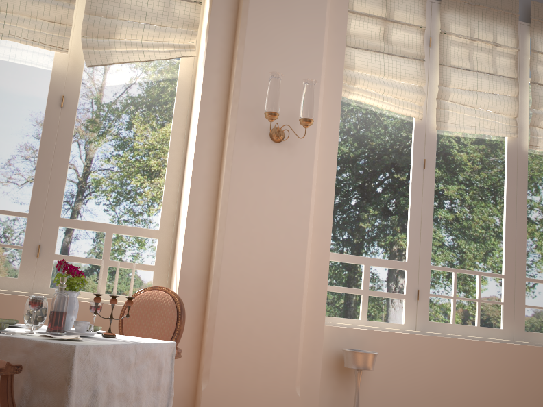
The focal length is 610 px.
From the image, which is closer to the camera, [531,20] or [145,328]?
[145,328]

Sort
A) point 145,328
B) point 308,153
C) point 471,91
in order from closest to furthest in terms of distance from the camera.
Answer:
point 145,328 → point 308,153 → point 471,91

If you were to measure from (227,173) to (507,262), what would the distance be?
8.02 feet

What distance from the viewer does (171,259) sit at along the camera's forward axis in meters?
4.03

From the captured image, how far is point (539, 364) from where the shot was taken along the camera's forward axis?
4.58 meters

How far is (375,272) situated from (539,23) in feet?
8.55

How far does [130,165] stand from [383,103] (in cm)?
194

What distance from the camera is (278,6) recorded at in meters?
3.97

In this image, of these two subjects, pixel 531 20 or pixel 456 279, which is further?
pixel 531 20

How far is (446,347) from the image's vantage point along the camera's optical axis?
437cm

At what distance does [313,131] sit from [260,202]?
60cm

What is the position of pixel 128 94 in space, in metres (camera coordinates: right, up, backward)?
(-0.98, 0.75, -4.11)

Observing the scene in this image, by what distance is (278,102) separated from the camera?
3.60 meters

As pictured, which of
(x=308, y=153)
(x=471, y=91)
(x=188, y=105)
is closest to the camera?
(x=308, y=153)

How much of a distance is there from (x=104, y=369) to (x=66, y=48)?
2.44 m

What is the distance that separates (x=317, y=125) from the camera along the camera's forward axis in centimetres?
393

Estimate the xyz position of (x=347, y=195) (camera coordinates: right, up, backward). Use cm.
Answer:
(55, 6, -449)

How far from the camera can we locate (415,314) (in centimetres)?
450

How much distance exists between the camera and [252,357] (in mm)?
3590

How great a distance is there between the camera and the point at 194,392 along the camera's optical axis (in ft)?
11.8

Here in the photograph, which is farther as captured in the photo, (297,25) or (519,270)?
(519,270)

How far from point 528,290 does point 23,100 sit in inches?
156

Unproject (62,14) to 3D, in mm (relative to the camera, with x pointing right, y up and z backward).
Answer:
(-1343, 1212, -3841)
